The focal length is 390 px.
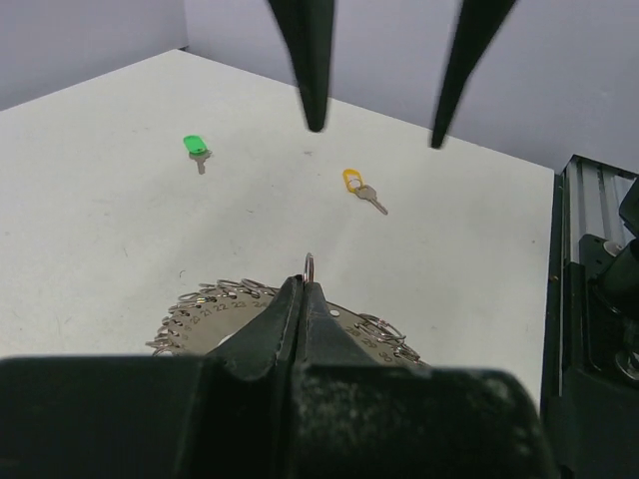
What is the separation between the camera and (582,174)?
0.582 m

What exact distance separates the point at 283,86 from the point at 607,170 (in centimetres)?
53.4

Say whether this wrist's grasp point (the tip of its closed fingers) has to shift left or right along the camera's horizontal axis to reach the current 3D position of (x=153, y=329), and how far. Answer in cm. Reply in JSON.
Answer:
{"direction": "left", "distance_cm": 12.6}

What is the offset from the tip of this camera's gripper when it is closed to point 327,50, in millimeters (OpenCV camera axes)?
(9, -95, 9)

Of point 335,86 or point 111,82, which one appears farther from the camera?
point 335,86

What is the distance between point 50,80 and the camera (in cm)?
57.5

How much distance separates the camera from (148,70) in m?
0.659

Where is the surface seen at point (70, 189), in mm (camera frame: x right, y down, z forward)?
(-268, -59, 421)

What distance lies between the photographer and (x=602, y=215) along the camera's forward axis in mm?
513

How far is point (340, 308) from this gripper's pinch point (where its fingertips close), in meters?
0.203

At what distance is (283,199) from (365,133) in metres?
0.209

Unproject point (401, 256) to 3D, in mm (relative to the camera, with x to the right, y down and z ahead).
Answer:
(87, 13, 405)

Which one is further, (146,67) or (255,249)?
(146,67)

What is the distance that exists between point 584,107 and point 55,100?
0.757 meters

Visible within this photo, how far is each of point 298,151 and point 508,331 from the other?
335 mm

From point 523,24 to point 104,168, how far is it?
0.576 metres

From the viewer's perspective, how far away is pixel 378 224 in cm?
43.9

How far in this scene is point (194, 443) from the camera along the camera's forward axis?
3.4 centimetres

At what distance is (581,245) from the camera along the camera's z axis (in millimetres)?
448

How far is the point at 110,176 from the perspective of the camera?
0.445m

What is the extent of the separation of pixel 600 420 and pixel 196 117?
1.877ft

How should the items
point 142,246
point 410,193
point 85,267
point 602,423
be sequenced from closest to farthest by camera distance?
1. point 602,423
2. point 85,267
3. point 142,246
4. point 410,193

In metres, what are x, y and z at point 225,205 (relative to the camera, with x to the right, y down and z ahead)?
(-0.101, -0.043, 0.432)

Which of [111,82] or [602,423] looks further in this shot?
[111,82]

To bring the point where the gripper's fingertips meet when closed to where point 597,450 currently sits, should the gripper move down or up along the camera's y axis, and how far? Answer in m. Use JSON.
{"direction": "down", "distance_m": 0.134}

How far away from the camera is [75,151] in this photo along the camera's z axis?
47.1 cm

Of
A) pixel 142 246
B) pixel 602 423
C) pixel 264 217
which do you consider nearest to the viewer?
pixel 602 423
